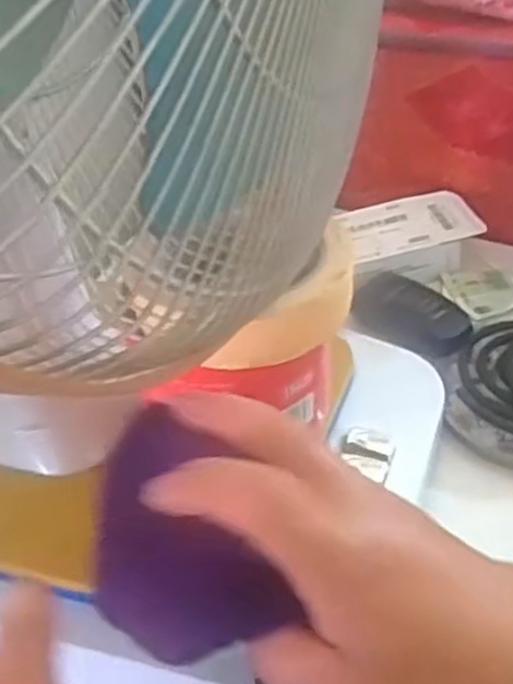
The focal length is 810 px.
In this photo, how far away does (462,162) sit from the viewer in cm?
68.5

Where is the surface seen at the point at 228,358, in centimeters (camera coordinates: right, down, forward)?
(-1.1, 0.7, 35.2)

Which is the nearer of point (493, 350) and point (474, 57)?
point (493, 350)

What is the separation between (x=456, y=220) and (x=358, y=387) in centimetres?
22.6

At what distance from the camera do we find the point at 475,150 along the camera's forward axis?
0.676m

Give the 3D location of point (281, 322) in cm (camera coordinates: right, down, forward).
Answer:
(1.1, -0.8, 35.1)

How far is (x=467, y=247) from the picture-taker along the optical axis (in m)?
0.703

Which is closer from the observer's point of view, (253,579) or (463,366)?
(253,579)

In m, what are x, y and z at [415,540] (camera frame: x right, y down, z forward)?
(0.056, 0.070, 0.281)

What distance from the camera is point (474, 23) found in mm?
644

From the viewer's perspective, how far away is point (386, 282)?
617 millimetres

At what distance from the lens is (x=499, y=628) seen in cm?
27.5

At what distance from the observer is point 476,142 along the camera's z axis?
2.207ft

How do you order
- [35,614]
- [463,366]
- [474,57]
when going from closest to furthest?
[35,614] → [463,366] → [474,57]

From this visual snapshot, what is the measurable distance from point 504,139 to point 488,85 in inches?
1.83

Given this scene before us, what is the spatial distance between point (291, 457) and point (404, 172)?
48.7 centimetres

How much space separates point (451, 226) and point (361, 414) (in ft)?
0.781

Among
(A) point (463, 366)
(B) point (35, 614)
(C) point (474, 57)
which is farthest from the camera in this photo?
(C) point (474, 57)

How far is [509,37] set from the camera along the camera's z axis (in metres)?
0.624

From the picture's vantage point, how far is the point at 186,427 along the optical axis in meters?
0.297

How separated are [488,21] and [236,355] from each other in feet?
1.432

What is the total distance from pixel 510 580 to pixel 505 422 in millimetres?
251

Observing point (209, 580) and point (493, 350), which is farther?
point (493, 350)
